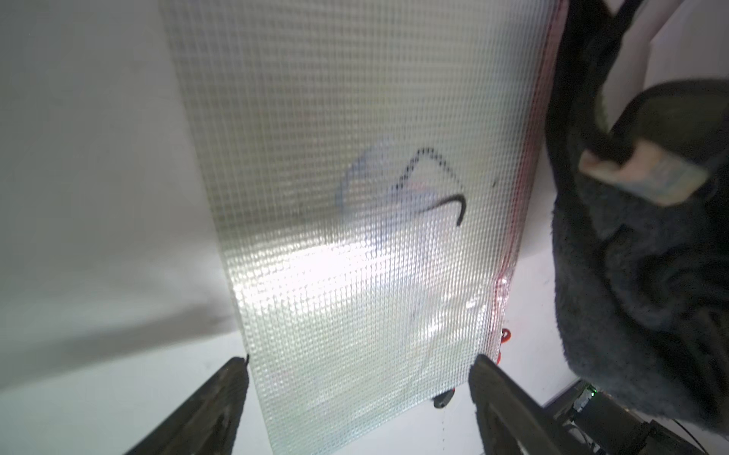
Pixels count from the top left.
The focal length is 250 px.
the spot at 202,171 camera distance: 0.083 metres
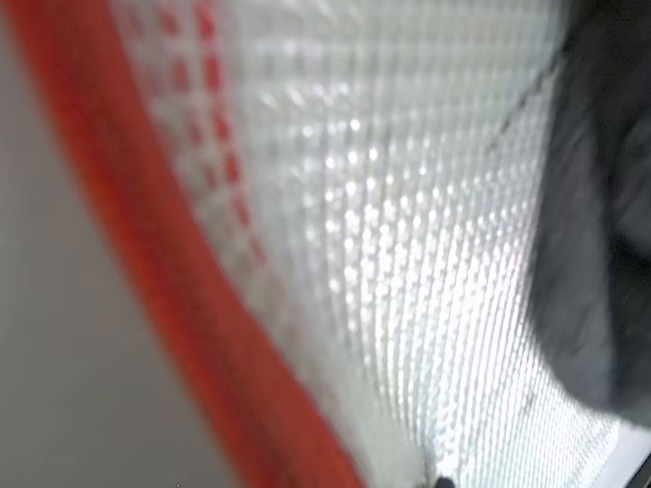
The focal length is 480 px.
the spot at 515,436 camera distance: 0.133 metres
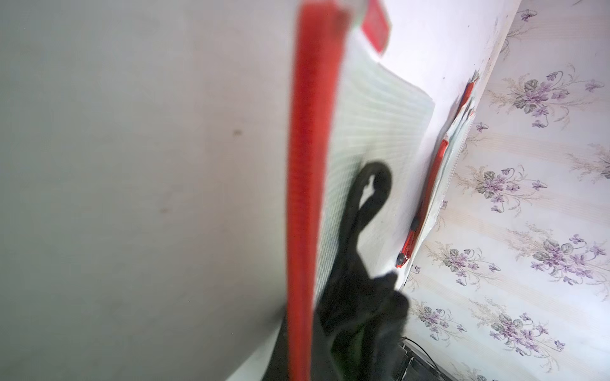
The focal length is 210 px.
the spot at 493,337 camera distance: 0.639 metres
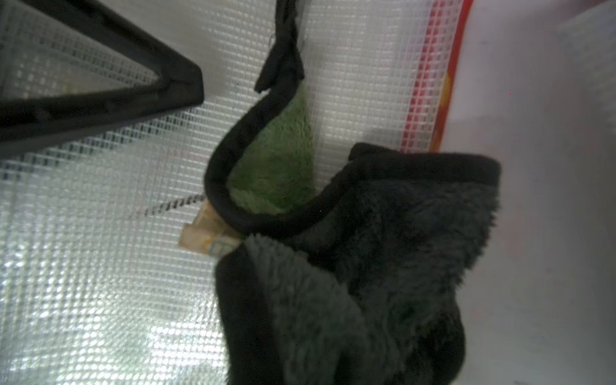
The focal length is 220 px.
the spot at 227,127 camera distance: 0.103 metres
